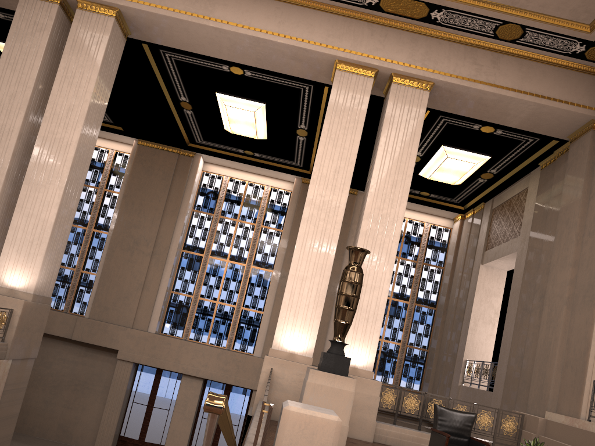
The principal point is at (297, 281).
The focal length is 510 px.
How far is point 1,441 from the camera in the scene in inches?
336

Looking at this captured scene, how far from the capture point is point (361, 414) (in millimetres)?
8185

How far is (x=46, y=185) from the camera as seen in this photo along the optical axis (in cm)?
873

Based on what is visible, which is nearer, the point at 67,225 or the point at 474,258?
the point at 67,225

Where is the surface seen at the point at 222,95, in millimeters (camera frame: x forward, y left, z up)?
(11775, 1717, 4285)

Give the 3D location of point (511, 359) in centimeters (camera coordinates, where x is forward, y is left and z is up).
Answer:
(1064, -445, -161)

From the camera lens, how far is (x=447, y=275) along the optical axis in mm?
15927

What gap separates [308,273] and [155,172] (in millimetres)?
8924

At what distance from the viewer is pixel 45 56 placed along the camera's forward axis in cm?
908

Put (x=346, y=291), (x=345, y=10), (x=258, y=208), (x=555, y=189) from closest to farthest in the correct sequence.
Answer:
(x=346, y=291), (x=345, y=10), (x=555, y=189), (x=258, y=208)

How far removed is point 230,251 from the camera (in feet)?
52.9

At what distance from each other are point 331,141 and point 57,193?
4.79 metres

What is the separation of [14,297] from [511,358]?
9492 millimetres

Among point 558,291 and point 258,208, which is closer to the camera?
point 558,291

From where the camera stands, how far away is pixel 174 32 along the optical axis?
31.1ft

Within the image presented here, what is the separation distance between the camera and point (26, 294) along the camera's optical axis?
8.47 meters

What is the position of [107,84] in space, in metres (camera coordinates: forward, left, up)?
(9.46, 3.52, 3.65)

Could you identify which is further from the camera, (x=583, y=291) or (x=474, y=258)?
(x=474, y=258)

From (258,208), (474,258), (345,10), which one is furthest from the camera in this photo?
(258,208)

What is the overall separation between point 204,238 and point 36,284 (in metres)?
7.88

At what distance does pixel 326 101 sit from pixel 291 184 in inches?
224

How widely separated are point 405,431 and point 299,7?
7.56 meters

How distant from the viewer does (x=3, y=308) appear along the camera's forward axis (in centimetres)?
787
